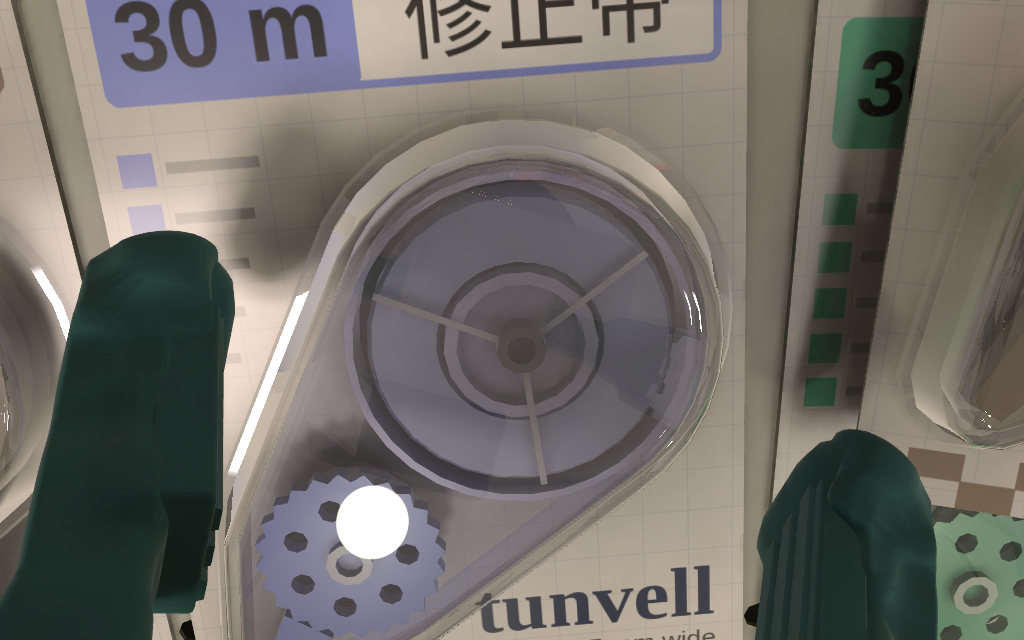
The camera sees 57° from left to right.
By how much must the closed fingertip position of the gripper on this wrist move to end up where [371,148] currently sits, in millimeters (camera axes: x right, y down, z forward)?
(-21, -35, 14)

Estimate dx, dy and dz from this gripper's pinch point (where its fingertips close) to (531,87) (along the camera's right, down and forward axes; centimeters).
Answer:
(0.2, -4.4, 1.2)

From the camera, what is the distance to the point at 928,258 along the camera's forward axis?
0.133 meters

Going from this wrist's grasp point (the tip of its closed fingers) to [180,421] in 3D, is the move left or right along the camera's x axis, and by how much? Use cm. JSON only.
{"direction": "left", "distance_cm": 3.2}

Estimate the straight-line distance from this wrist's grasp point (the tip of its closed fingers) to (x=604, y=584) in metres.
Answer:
0.055

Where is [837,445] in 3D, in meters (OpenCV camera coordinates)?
(0.041, 0.016, 0.118)

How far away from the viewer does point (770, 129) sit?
0.458ft

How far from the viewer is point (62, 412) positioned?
0.288ft

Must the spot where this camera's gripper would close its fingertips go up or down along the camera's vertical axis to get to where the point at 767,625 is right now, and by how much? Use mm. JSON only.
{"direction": "down", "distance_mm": 25}

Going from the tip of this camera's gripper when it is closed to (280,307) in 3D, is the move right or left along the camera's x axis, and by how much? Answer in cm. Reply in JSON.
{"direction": "left", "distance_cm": 3.6}

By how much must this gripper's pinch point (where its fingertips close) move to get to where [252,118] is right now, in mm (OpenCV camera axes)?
(-38, -39, 12)

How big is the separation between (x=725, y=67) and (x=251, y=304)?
0.078 m

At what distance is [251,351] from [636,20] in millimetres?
76

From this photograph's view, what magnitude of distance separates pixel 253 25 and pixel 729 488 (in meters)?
0.103

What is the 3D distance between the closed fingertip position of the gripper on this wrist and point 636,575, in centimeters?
5.6

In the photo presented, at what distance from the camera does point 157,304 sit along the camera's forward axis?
0.325ft

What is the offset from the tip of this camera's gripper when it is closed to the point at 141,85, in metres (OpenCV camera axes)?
(-0.053, -0.043, 0.010)

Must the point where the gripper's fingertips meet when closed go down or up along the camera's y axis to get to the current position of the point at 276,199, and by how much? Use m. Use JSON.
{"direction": "up", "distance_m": 0.028}

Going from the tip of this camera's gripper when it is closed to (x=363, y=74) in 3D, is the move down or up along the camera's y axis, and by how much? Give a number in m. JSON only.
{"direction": "up", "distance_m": 0.045}

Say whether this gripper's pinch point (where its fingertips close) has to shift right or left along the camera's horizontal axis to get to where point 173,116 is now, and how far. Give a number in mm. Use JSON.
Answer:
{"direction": "left", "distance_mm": 49}
